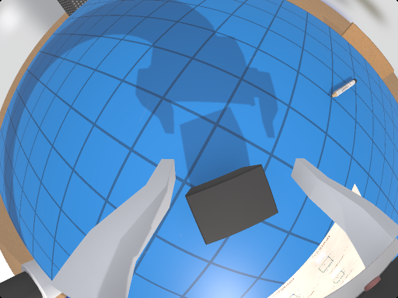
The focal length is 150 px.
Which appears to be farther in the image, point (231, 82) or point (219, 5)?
point (219, 5)

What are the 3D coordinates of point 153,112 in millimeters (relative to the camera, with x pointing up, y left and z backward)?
(34, 42, -134)

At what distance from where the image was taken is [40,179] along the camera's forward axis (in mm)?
126

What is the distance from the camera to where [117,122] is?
0.134m

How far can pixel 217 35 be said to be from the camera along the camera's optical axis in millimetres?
149

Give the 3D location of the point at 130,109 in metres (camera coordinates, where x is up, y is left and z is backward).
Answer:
(0.038, 0.066, -0.135)

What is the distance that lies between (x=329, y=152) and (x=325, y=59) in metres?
0.146

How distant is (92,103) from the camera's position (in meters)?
0.138

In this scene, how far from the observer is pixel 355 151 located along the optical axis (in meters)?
0.124

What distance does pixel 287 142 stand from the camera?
0.127m

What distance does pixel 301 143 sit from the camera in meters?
0.127

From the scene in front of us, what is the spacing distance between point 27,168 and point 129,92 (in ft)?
0.696

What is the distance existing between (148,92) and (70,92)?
4.82 inches

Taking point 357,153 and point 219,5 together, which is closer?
point 357,153

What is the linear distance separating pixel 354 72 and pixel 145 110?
0.333 m

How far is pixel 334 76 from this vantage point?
14.1cm

